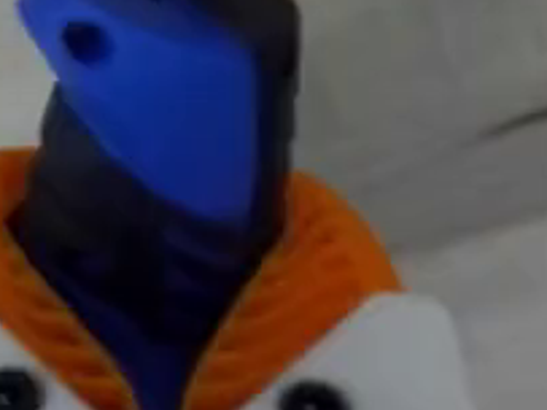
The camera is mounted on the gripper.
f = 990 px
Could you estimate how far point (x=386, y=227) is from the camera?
Roughly 305 mm
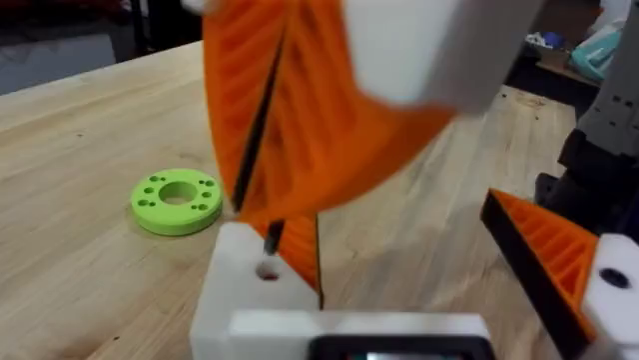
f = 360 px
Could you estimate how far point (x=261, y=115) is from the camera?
Roughly 108 mm
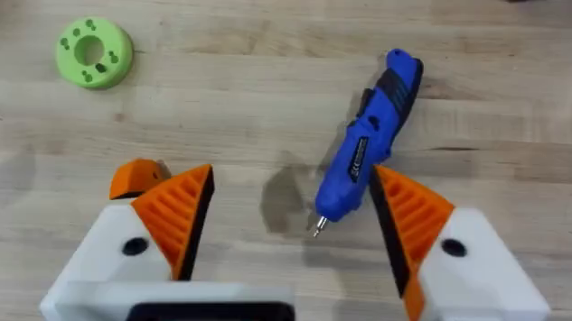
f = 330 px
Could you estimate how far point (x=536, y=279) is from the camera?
Roughly 376 mm
